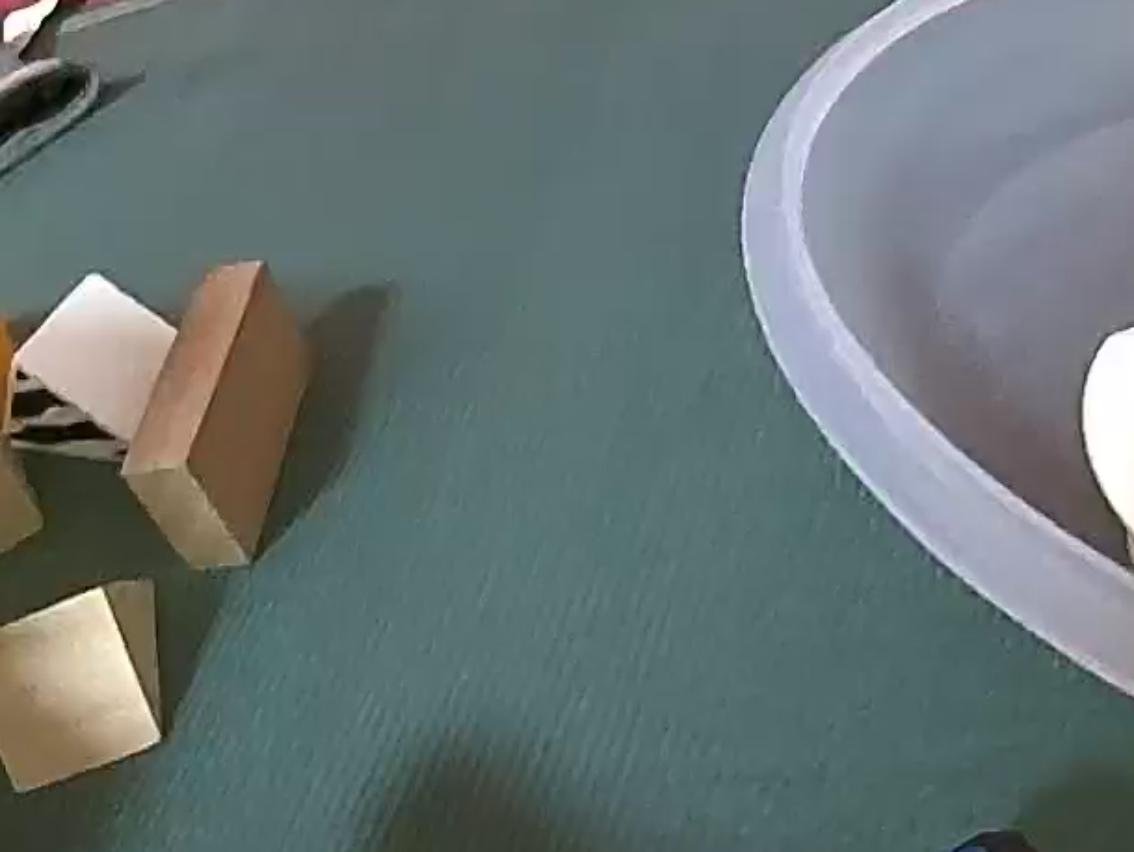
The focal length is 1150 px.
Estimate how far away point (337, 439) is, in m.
0.218
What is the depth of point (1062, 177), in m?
0.201
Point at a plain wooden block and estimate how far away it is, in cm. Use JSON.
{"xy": [65, 679], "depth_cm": 17.9}
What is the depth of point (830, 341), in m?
0.142
